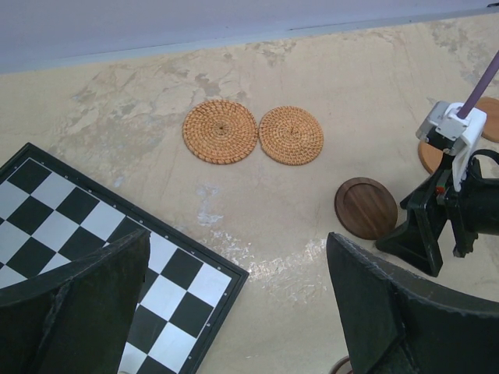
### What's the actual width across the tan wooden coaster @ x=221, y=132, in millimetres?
105

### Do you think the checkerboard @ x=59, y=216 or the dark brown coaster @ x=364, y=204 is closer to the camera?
checkerboard

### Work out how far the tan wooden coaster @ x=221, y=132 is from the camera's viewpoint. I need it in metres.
0.433

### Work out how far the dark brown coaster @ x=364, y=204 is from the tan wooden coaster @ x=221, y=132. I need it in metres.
0.225

